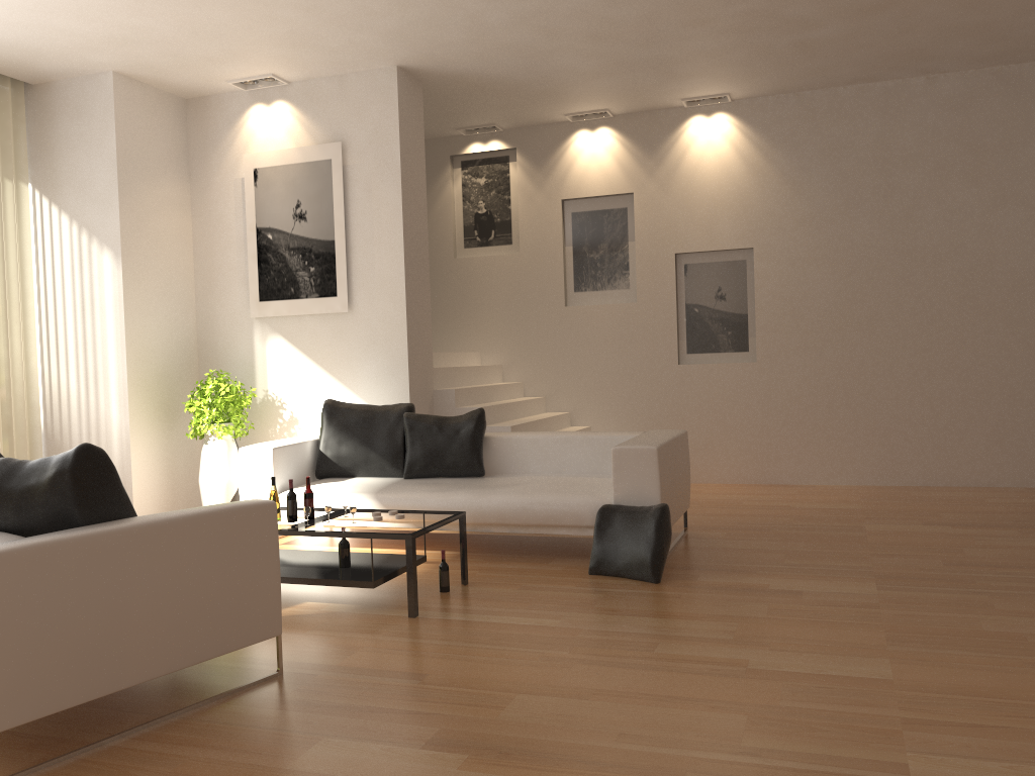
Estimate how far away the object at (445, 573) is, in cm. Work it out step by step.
Edges: (443, 549), (444, 592)
Real size ≈ 24.1 cm
Size in the image = √((444 − 443)² + (592 − 549)²) = 43 px
Focal length ≈ 900 px
Depth = focal length × real size ÷ size in the image = 900 × 24.1 ÷ 43 = 504.4 cm
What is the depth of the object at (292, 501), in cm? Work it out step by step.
Edges: (292, 479), (292, 522)
Real size ≈ 24.5 cm
Size in the image = 522 − 479 = 43 px
Depth = focal length × real size ÷ size in the image = 900 × 24.5 ÷ 43 = 512.8 cm
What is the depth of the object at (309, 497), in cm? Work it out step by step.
Edges: (307, 476), (310, 524)
Real size ≈ 27.5 cm
Size in the image = √((310 − 307)² + (524 − 476)²) = 48 px
Depth = focal length × real size ÷ size in the image = 900 × 27.5 ÷ 48 = 515.6 cm
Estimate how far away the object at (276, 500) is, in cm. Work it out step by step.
Edges: (271, 477), (278, 520)
Real size ≈ 25.2 cm
Size in the image = √((278 − 271)² + (520 − 477)²) = 44 px
Depth = focal length × real size ÷ size in the image = 900 × 25.2 ÷ 44 = 515.5 cm
